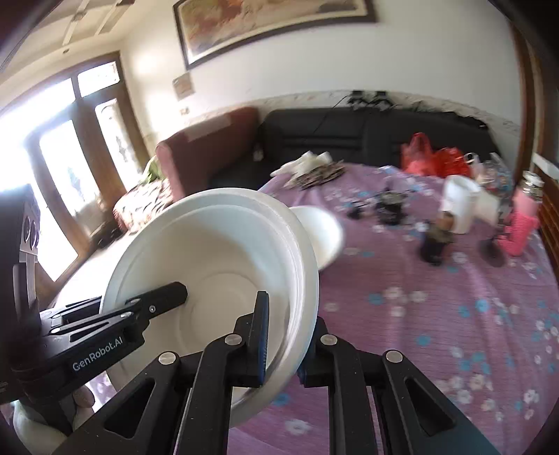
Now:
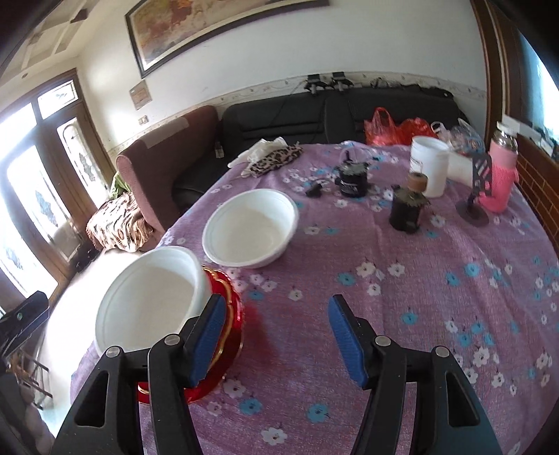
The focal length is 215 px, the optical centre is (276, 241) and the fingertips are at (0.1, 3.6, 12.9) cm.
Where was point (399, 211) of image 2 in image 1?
[427, 244]
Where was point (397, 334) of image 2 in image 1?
[409, 352]
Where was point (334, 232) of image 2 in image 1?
[369, 255]
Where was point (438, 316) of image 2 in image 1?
[447, 341]
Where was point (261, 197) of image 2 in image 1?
[308, 215]
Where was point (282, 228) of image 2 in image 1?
[325, 245]
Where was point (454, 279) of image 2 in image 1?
[465, 312]
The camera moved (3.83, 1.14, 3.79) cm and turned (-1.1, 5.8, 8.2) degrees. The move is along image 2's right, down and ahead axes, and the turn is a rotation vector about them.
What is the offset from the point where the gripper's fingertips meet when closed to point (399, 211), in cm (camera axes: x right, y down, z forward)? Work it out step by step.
In image 1: (427, 244)
Lens distortion: too large to triangulate
Depth ≈ 29.7 cm
Right of the camera ≈ 19.4 cm
Down from the camera ≈ -4.8 cm
Offset = (right, down, depth) - fingertips = (19.4, -4.8, 29.7) - (0.1, 3.6, 12.9) = (19.3, -8.4, 16.8) cm
Is that point where the fingertips would close? no
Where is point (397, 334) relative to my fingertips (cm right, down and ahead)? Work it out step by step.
In image 1: (409, 352)
Lens distortion: too large to triangulate
Depth ≈ 20.2 cm
Right of the camera ≈ 14.0 cm
Down from the camera ≈ 10.7 cm
Offset = (right, down, depth) - fingertips = (14.0, 10.7, 20.2) - (0.1, 3.6, 12.9) = (13.9, 7.1, 7.3) cm
Is that point where the fingertips would close? no
